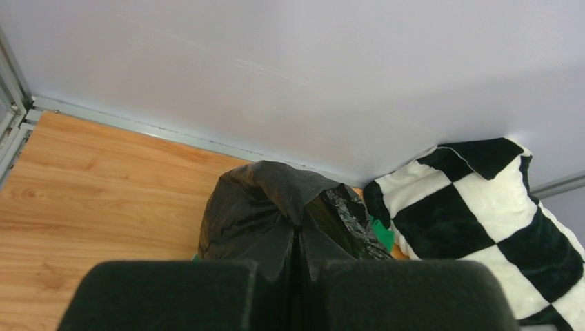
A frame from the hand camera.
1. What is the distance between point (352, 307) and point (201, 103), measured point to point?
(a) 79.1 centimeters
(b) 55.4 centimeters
b
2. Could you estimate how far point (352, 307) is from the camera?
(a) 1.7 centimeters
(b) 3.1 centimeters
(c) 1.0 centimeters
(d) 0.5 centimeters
b
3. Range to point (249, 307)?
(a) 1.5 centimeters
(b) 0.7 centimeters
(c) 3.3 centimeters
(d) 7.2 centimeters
c
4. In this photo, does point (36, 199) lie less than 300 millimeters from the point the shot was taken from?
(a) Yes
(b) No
b
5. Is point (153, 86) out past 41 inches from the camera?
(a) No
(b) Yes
a
